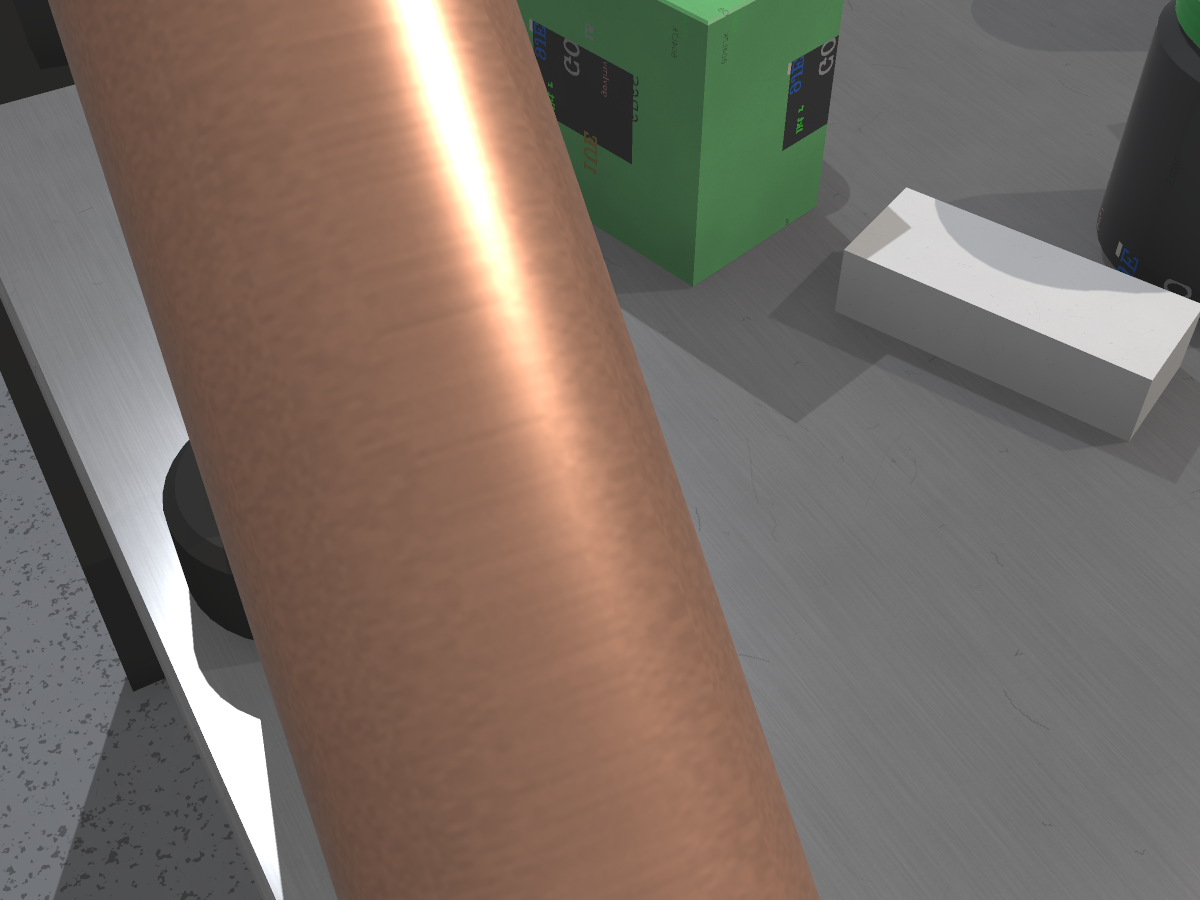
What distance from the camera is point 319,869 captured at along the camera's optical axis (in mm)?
334

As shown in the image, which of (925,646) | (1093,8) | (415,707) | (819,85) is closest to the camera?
(415,707)

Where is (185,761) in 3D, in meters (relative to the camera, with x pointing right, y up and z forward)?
(-0.357, -0.268, 1.231)

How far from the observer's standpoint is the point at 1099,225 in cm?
48.9

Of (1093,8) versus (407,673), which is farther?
(1093,8)

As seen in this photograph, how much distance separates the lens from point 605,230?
0.50 metres

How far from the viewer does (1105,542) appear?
0.40 meters

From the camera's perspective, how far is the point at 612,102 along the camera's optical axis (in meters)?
0.46

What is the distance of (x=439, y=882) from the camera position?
11.0 cm

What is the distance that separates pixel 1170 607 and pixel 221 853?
95.5 cm

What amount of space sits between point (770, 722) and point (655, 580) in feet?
0.84

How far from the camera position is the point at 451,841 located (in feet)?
0.36

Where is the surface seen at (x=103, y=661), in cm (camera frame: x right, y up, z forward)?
(-45.3, -19.3, 130.3)

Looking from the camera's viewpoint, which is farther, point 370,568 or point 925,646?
point 925,646

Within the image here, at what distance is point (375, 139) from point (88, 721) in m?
1.25

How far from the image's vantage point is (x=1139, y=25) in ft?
1.97

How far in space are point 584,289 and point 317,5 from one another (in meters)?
0.03
